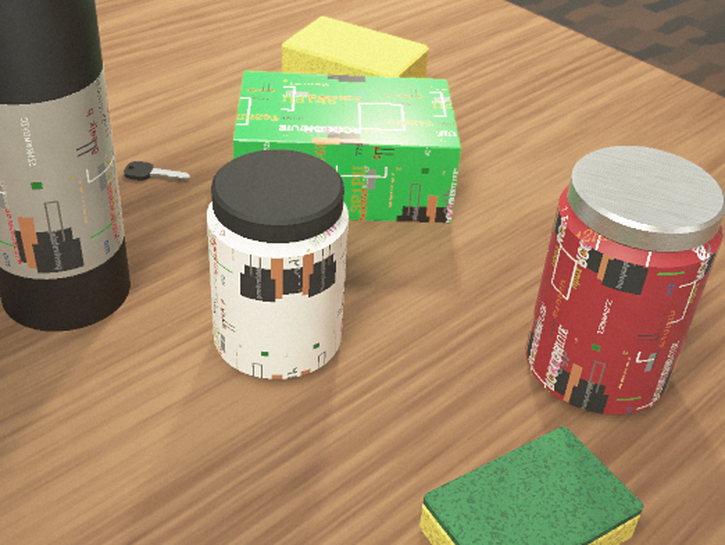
real distance the key at [149, 171] to the jar at [624, 277]: 36.7 centimetres.
real distance the spot at pixel [218, 310] to the sponge at [529, 513]: 19.6 centimetres.
real distance the box at [361, 136] to the spot at pixel [56, 409]: 25.7 centimetres.
real distance the spot at pixel [293, 480] to the spot at pixel [702, 24]: 245.6 centimetres.
real distance the spot at pixel [214, 324] to the spot at pixel [11, 173]: 13.4 centimetres.
camera range to the key at [149, 171]: 67.7 centimetres.
camera-to-spot at pixel [135, 485] distance: 46.8 centimetres.
the spot at pixel [11, 173] depth value: 47.9 centimetres.
